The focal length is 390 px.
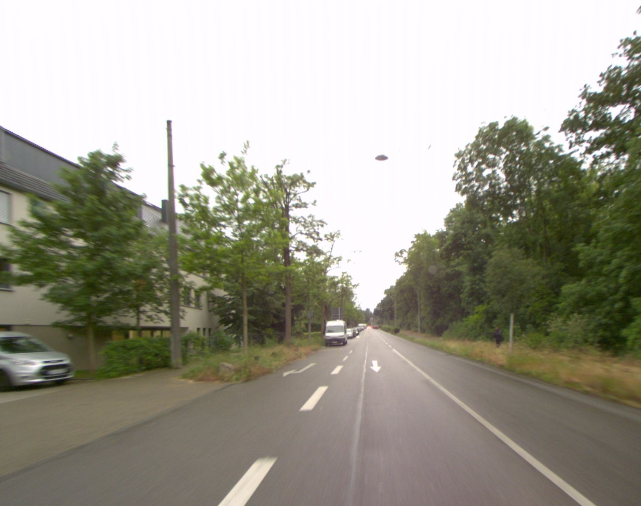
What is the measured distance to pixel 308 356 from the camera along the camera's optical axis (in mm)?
24070

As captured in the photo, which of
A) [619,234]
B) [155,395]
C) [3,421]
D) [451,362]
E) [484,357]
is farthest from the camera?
[619,234]

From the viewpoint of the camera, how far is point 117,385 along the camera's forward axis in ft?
42.3

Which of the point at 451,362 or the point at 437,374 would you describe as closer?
the point at 437,374

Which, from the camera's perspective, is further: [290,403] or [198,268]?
[198,268]

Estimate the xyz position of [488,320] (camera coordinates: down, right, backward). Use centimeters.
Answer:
(655, 1690, -3606)

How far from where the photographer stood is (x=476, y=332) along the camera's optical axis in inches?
1432

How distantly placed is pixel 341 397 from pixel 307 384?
2677mm

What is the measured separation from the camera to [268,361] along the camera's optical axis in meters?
16.9

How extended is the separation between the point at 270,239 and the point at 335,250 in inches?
1031

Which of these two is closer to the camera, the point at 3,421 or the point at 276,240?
the point at 3,421

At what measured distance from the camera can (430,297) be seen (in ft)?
188

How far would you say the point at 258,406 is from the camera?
8.65 m

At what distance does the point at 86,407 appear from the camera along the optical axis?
31.0 ft

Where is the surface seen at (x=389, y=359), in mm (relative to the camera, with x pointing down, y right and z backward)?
(5513, 3701, -19299)

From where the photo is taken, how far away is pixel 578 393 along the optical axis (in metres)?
8.13

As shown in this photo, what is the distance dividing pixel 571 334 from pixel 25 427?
22.2 meters

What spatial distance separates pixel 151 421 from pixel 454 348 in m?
19.7

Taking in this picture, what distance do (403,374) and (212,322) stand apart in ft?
76.4

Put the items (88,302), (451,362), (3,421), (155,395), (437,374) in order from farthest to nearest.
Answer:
(451,362) → (88,302) → (437,374) → (155,395) → (3,421)

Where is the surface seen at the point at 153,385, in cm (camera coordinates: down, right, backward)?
(426, -520, -1261)

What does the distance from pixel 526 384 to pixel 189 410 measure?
984 cm

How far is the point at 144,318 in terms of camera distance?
932 inches
